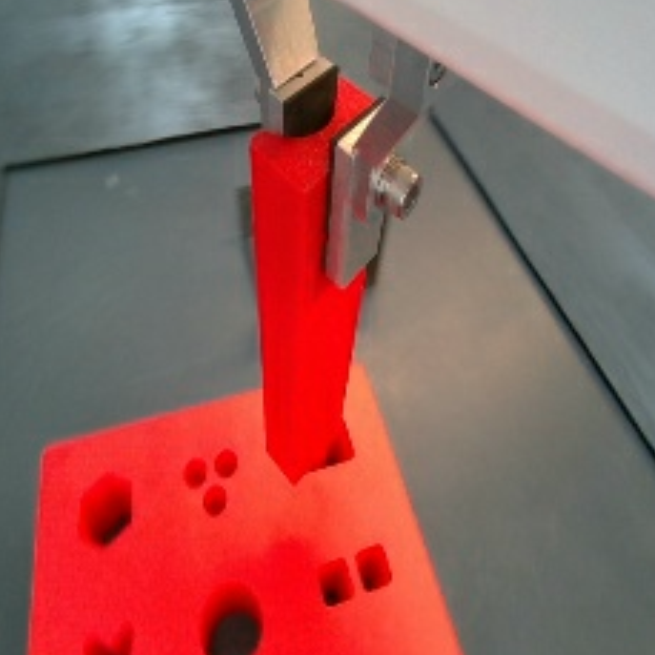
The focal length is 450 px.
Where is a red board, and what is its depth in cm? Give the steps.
Location: (153, 533)
Edge pixels: (38, 527), (416, 527)
Span in pixels = 416 - 38 = 378 px
True span ≈ 23.2 cm
Distance = focal length * true span / span in pixels = 450 * 23.2 / 378 = 27.6 cm
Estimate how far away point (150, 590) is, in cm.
25.6
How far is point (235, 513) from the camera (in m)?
0.28
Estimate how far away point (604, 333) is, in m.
0.41
